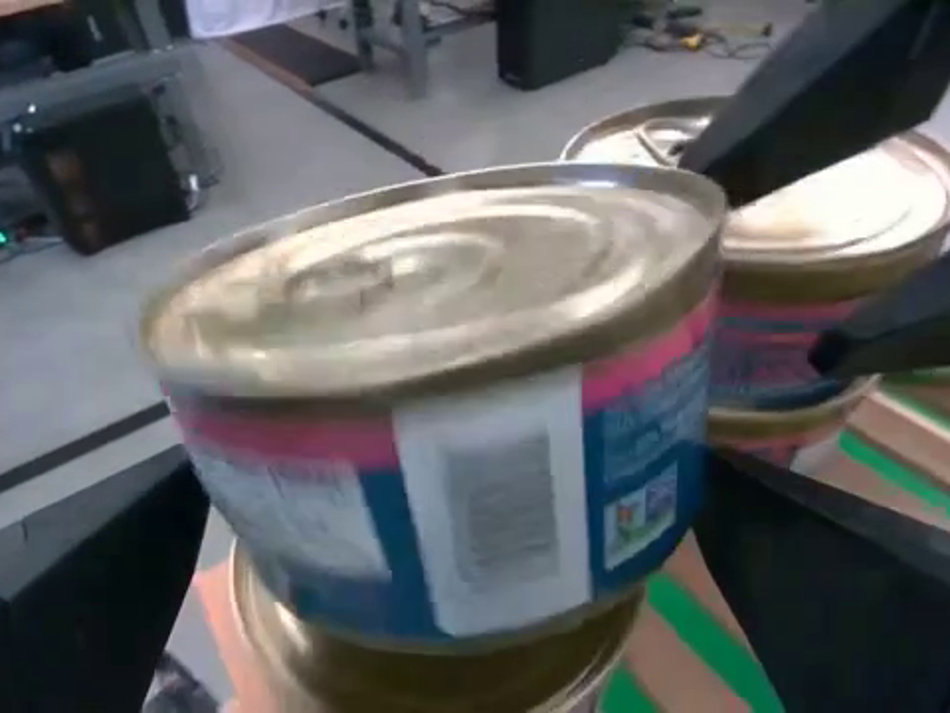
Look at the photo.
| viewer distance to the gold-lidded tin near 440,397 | 6.8cm |
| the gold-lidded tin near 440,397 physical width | 6.8cm |
